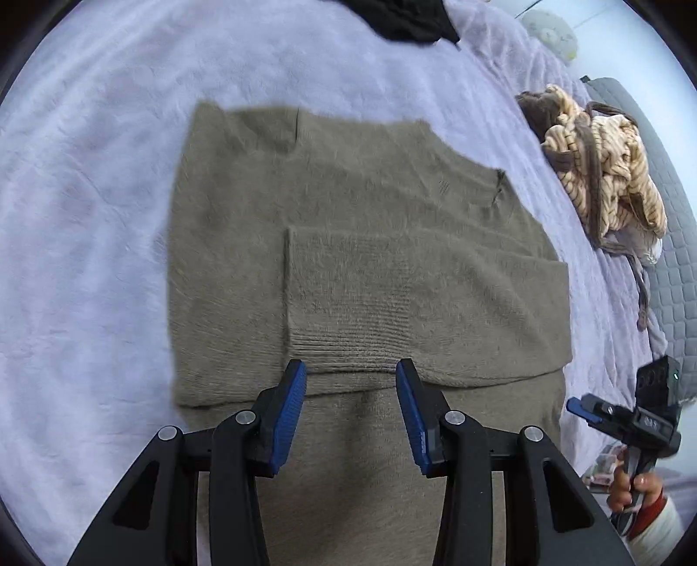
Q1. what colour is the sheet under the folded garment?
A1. The sheet is a pale lavender.

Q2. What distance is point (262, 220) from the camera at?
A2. 143 millimeters

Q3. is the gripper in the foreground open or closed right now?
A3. It's open, with a clear gap between the two fingers.

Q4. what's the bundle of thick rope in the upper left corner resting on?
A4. The rope bundle is at the upper right, not upper left.

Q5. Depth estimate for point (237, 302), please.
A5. 129 millimeters

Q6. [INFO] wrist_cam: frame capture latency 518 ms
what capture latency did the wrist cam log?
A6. 518 ms

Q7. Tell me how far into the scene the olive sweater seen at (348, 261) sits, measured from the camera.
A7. 161 millimeters

